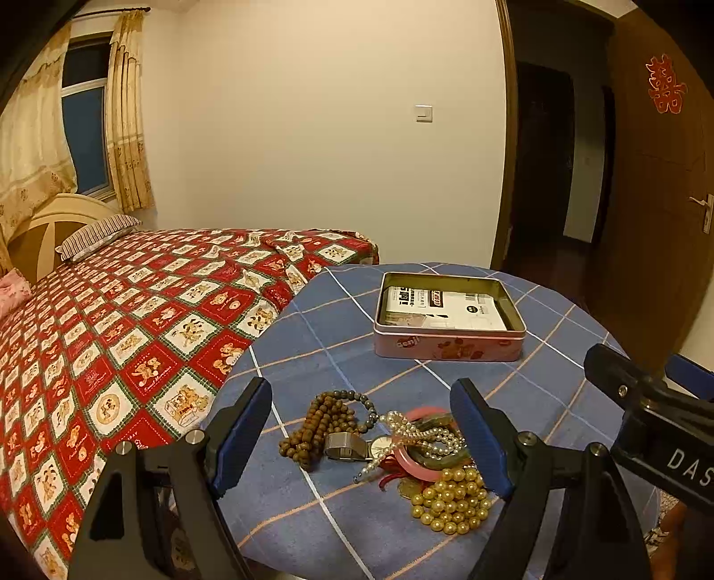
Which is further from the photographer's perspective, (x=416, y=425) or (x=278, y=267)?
(x=278, y=267)

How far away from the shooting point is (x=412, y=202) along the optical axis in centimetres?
142.6

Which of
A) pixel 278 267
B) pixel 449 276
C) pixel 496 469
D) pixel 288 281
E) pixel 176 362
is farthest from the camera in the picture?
pixel 278 267

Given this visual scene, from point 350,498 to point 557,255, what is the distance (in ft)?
10.273

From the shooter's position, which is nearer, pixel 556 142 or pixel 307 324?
pixel 307 324

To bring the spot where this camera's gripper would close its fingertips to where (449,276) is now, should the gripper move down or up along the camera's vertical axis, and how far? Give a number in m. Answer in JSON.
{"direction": "up", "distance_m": 0.084}

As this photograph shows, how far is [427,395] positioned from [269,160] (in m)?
1.766

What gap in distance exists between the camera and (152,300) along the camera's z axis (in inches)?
18.49

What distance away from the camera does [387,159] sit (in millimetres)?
1337

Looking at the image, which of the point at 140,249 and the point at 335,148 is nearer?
the point at 140,249

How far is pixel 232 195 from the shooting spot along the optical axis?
5.776ft

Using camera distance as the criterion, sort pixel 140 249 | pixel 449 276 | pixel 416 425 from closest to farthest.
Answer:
pixel 416 425
pixel 449 276
pixel 140 249

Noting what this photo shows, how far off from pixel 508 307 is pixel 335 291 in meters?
0.280

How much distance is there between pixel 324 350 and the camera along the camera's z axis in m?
0.347

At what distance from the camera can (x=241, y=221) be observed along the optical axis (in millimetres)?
1860

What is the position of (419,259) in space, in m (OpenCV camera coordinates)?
(0.356, -0.283, 1.595)

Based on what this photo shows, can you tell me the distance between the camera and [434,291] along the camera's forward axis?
44.8 centimetres

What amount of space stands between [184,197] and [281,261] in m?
2.028

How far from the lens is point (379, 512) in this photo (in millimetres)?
174

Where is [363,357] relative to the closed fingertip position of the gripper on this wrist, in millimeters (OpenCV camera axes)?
(5, 27, 211)

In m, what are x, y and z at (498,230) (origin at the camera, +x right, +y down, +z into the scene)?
(0.768, -0.424, 1.342)

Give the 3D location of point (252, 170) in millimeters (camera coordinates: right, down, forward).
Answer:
(-736, -937, 1611)

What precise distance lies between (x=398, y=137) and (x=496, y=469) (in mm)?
1534

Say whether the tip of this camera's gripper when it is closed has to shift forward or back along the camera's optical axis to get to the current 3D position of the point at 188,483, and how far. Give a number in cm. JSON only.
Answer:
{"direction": "back", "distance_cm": 7.9}

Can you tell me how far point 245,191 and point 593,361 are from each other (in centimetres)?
204.9

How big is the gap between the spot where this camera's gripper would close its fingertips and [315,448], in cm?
13.0

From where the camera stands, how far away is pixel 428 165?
128.8 cm
